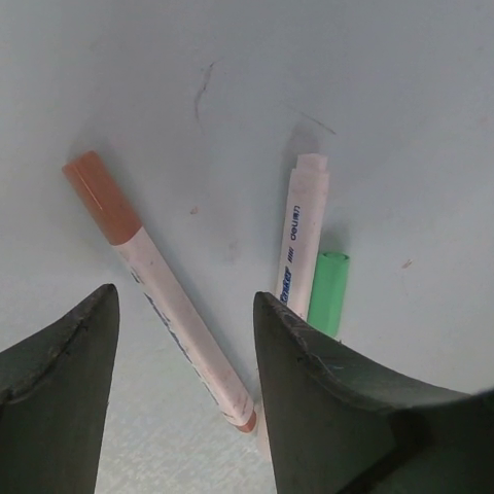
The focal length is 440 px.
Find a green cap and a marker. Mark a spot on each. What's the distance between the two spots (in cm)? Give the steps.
Green cap: at (331, 262), depth ≈ 16.0 cm
Marker: at (102, 196), depth ≈ 14.3 cm
Gap in the image plane ≈ 8.3 cm
Depth gap = 16.0 - 14.3 = 1.7 cm
Total distance = √(gap in the image plane² + depth gap²) = √(8.3² + 1.7²) = 8.5 cm
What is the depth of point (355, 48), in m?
0.14
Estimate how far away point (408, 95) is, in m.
0.15
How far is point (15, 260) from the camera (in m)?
0.15
